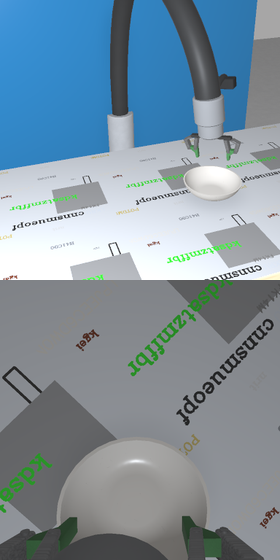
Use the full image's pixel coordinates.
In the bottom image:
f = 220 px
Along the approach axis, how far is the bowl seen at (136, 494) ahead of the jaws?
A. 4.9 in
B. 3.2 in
B

